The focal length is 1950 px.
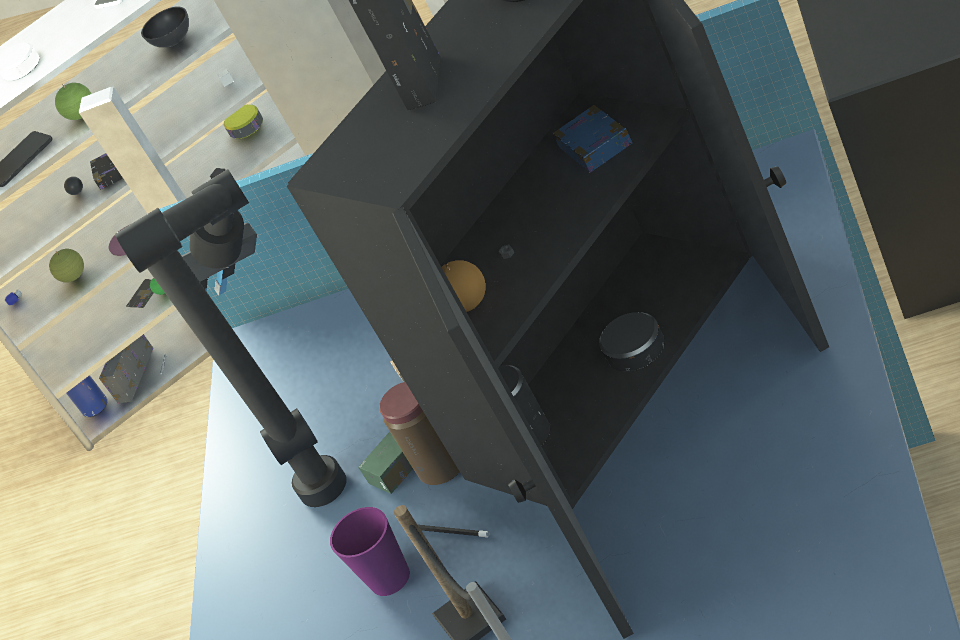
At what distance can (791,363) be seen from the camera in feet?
8.406

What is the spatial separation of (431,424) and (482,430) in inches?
4.10

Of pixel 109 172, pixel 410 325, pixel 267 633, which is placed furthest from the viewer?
pixel 109 172

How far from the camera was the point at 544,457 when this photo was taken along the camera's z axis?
8.091 feet

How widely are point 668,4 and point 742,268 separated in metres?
0.552

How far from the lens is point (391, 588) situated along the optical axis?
2541 millimetres

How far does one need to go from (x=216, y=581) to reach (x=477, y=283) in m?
0.614

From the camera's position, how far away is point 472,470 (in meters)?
2.608

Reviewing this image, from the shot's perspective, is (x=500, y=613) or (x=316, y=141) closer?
(x=500, y=613)

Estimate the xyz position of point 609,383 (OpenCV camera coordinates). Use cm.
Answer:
(17.6, 8.6, 265.1)

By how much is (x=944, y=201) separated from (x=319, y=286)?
114.5cm

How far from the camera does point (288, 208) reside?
9.894 ft

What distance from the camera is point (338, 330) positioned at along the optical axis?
2981mm

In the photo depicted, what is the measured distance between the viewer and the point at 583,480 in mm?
2542

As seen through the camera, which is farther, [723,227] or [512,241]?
[723,227]

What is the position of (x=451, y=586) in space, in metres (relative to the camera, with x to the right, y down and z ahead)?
(-0.034, 0.315, 2.306)

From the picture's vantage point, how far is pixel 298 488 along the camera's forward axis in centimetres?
271.1

